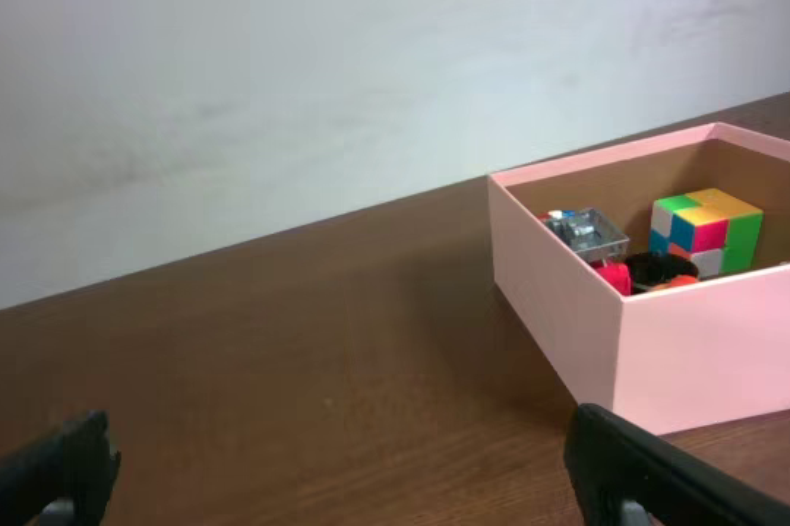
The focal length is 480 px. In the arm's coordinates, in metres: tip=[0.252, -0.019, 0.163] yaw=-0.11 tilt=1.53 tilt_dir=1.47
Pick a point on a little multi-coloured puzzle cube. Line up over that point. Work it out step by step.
Little multi-coloured puzzle cube: at (705, 224)
Where the gripper would land: below the picture
Offset right in the picture ≈ 0.247 m
Offset up in the picture ≈ 0.253 m
Picture right, in the arm's axes = (cos(yaw), sin(yaw)) = (cos(-0.11), sin(-0.11)) = (0.994, -0.110)
Picture up, in the arm's axes = (-sin(yaw), cos(yaw)) = (0.110, 0.994)
Move = offset right × picture right + offset up × picture up = 0.247 × (0.994, -0.110) + 0.253 × (0.110, 0.994) = (0.273, 0.224) m
Goal = tip + move = (0.252, -0.019) + (0.273, 0.224) = (0.525, 0.205) m
Distance to move = √(0.273² + 0.224²) = 0.353 m
Already lined up (within 0.02 m)? 0.353 ≥ 0.02, so no
